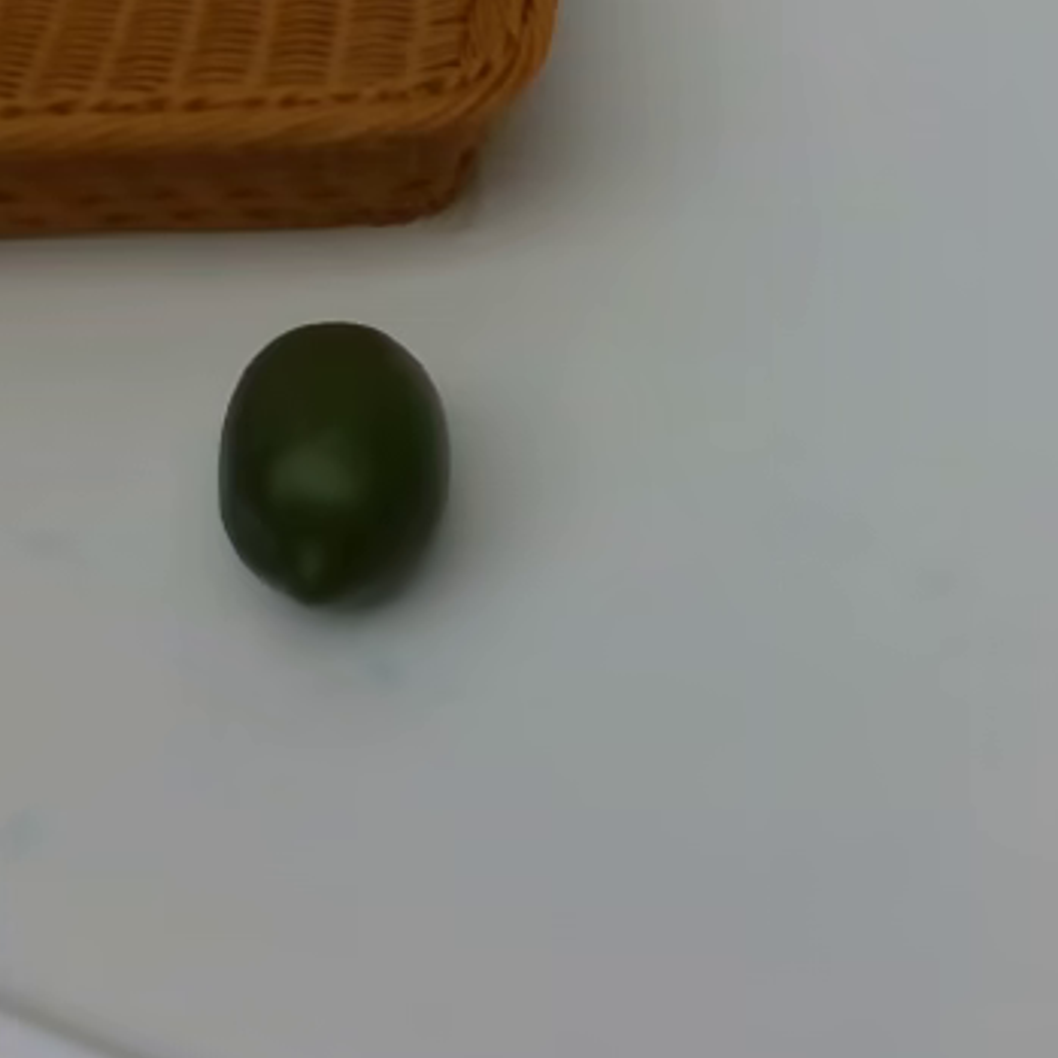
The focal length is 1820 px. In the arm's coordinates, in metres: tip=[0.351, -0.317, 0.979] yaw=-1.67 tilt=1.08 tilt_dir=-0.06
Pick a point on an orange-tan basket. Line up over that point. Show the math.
Orange-tan basket: pixel (68, 165)
Spot straight below the gripper: below the image
Error right in the image ≈ -0.151 m
Error up in the image ≈ 0.313 m
Image right, in the arm's axes = (cos(yaw), sin(yaw)) = (cos(-1.67), sin(-1.67)) = (-0.099, -0.995)
Image up, in the arm's axes = (-sin(yaw), cos(yaw)) = (0.995, -0.099)
Move = error right × image right + error up × image up = -0.151 × (-0.099, -0.995) + 0.313 × (0.995, -0.099) = (0.326, 0.119) m
Target = tip + move = (0.351, -0.317) + (0.326, 0.119) = (0.677, -0.198) m
Distance to move = √(0.326² + 0.119²) = 0.347 m
Lined up already (within 0.02 m)? 0.347 ≥ 0.02, so no
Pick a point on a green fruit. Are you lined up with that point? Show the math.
Green fruit: pixel (331, 456)
Spot straight below the gripper: below the image
Error right in the image ≈ -0.068 m
Error up in the image ≈ 0.199 m
Image right, in the arm's axes = (cos(yaw), sin(yaw)) = (cos(-1.67), sin(-1.67)) = (-0.099, -0.995)
Image up, in the arm's axes = (-sin(yaw), cos(yaw)) = (0.995, -0.099)
Move = error right × image right + error up × image up = -0.068 × (-0.099, -0.995) + 0.199 × (0.995, -0.099) = (0.205, 0.048) m
Target = tip + move = (0.351, -0.317) + (0.205, 0.048) = (0.556, -0.269) m
Distance to move = √(0.205² + 0.048²) = 0.211 m
Lined up (within 0.02 m)? 0.211 ≥ 0.02, so no
